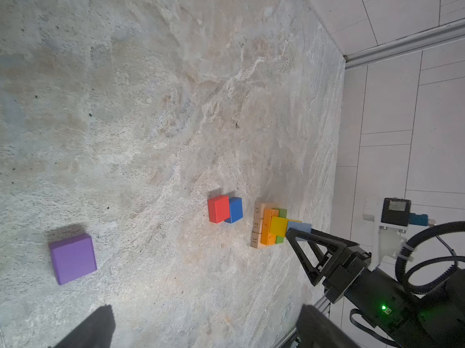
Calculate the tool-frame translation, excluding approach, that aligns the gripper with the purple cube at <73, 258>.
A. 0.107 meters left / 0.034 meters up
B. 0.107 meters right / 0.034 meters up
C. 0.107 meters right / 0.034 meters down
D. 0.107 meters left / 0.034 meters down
D
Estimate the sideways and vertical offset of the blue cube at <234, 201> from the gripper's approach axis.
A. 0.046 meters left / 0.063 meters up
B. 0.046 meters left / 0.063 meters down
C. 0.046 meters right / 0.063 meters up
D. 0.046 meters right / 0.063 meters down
D
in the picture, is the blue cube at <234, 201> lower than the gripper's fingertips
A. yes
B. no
B
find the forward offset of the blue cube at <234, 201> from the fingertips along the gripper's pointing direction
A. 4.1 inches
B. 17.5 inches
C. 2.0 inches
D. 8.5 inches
D
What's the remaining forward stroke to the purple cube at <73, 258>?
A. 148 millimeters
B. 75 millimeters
B
